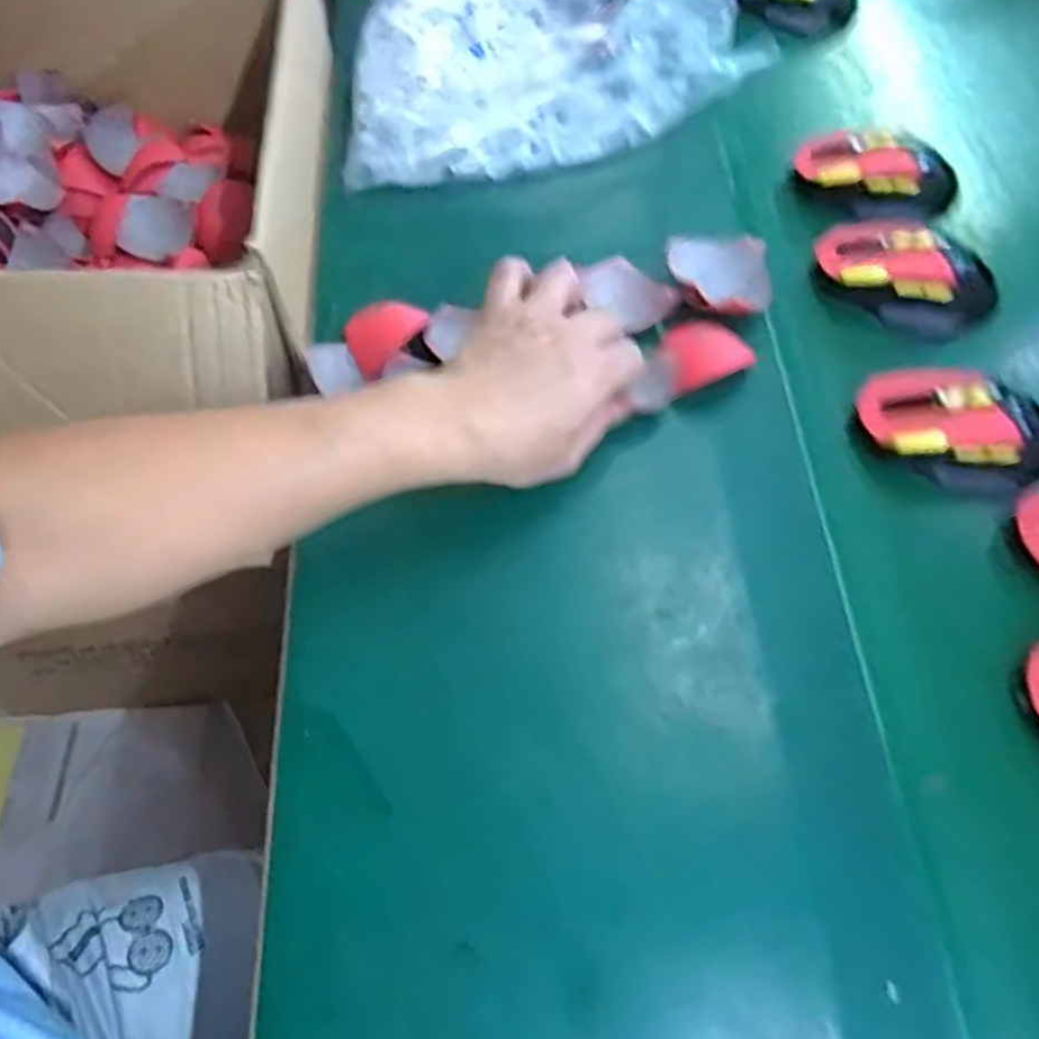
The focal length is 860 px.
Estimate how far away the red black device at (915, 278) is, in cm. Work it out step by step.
Edge pixels: (821, 234), (991, 316)
Real span: about 12.6 cm
Span in the image = sqrt((991 - 821)^2 + (316 - 234)^2) = 189 px
Depth = focal length * real span / span in the image = 860 * 12.6 / 189 = 57.3 cm
